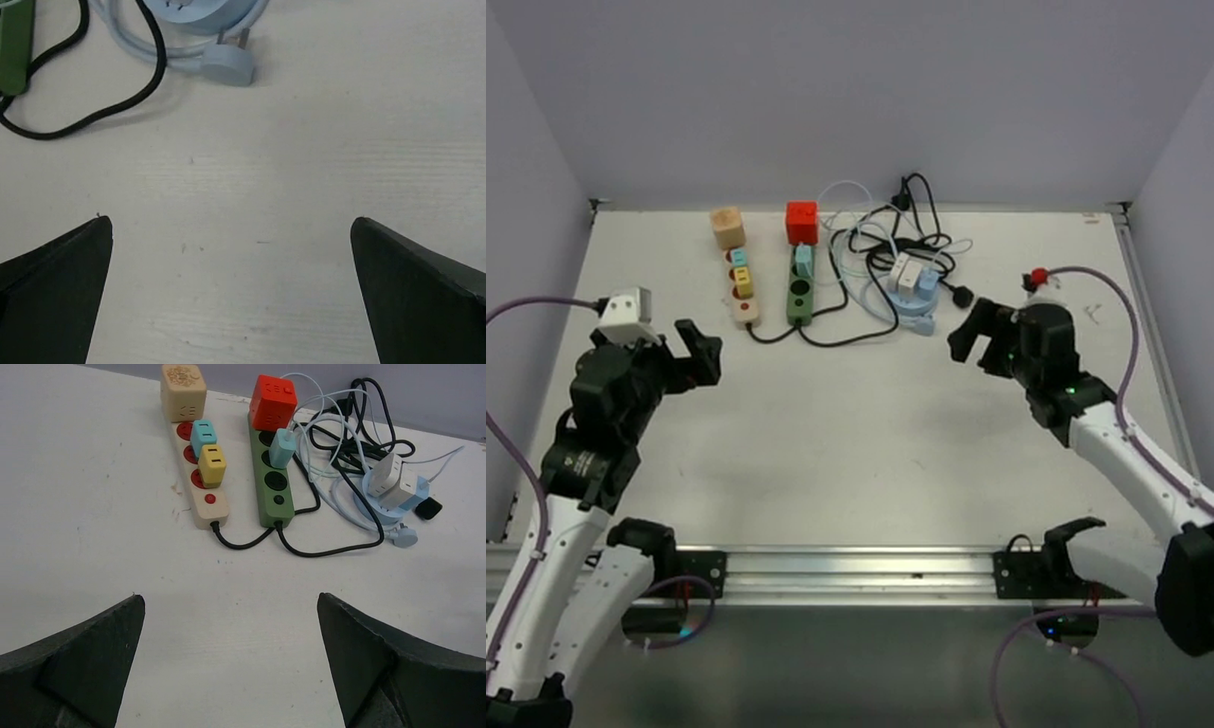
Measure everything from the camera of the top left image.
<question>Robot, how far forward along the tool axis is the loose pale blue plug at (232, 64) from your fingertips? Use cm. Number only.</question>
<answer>15.0</answer>
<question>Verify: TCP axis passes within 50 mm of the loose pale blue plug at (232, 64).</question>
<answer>Yes</answer>
